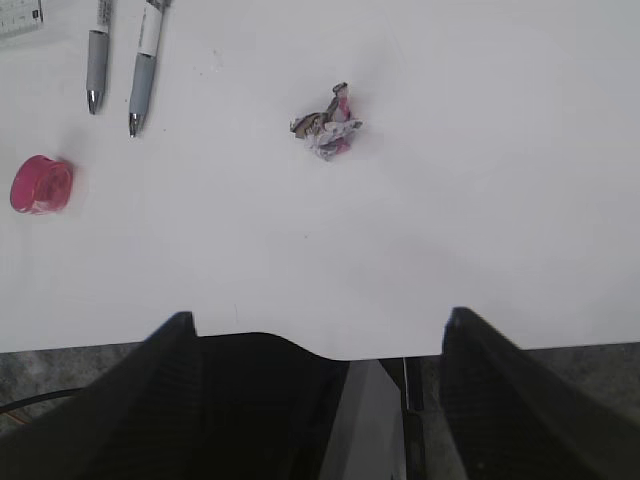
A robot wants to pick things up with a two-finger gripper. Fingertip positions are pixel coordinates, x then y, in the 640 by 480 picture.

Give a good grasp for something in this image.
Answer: [[51, 225], [52, 145]]

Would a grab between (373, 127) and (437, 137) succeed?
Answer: No

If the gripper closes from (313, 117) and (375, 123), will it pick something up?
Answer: Yes

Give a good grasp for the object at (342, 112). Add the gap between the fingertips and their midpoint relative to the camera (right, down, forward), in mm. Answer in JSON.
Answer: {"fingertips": [[309, 112], [380, 126]], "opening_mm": 44, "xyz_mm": [14, -62, 299]}

